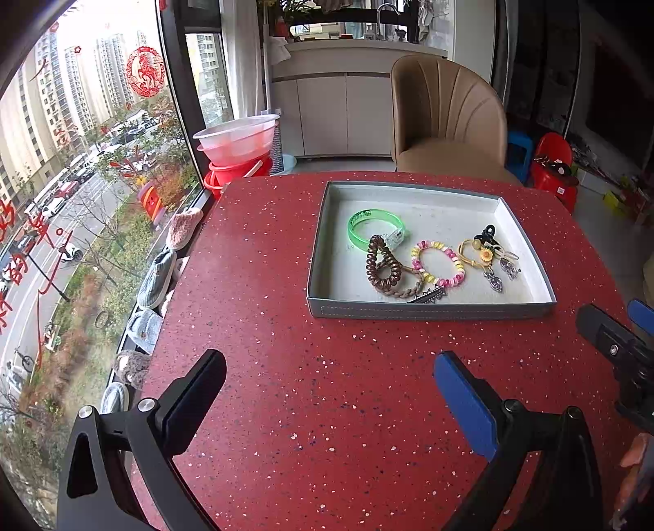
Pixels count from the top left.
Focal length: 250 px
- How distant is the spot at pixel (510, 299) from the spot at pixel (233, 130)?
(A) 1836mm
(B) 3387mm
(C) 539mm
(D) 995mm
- D
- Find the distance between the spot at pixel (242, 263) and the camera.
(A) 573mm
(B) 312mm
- B
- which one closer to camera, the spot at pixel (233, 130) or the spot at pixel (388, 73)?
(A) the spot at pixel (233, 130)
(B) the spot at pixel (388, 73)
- A
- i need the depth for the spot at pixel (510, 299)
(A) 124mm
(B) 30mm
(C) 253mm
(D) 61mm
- C
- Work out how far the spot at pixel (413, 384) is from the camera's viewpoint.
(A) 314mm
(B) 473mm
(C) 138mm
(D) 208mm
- D
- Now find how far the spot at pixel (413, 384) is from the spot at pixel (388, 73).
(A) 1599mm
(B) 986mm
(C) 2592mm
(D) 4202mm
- A
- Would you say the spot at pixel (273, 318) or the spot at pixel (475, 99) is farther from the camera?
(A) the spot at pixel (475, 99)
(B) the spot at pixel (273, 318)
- A
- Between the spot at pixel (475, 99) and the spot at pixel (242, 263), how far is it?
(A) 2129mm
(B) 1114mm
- B
